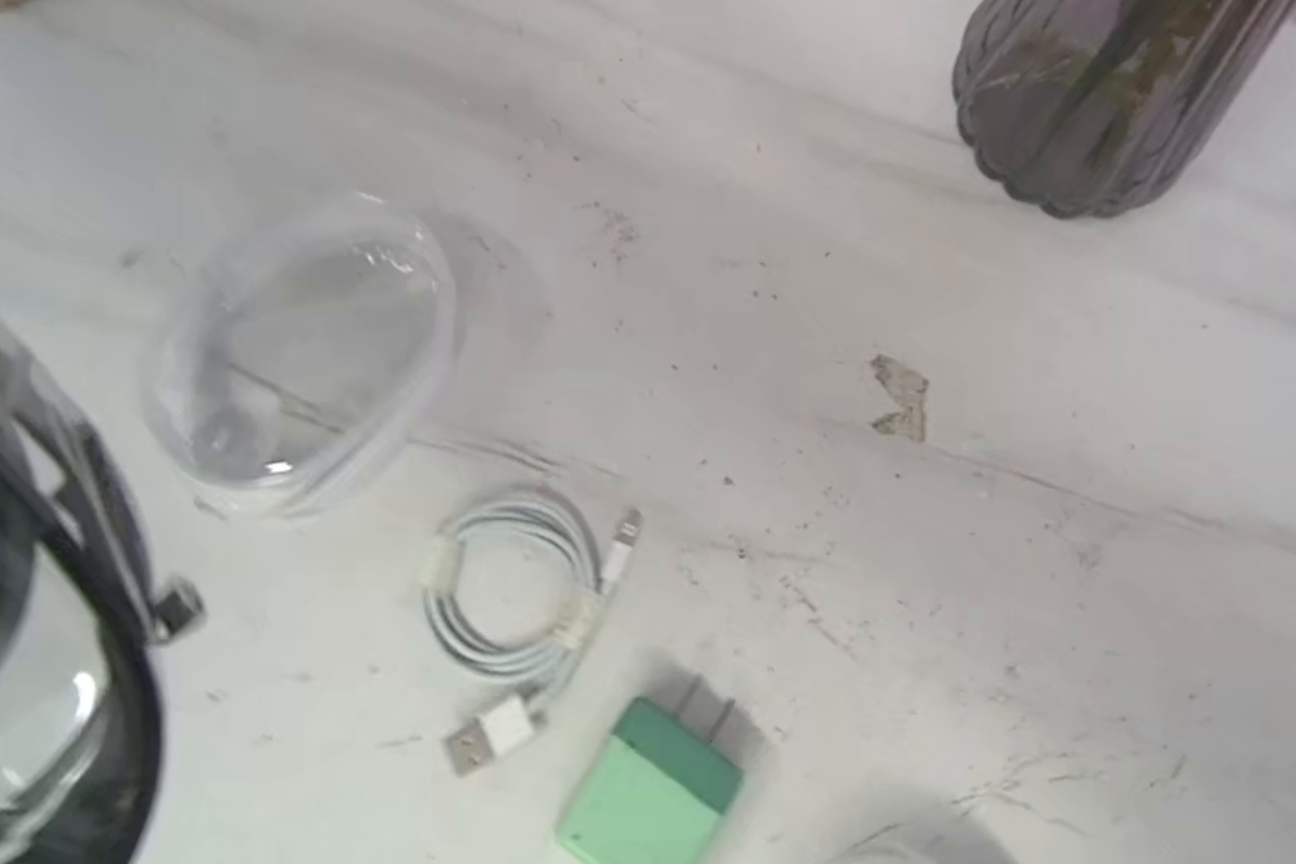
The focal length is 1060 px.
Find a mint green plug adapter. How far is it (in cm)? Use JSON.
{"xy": [638, 830], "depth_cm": 31.0}
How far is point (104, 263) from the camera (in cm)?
36.7
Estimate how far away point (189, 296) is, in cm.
35.8
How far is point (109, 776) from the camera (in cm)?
13.5
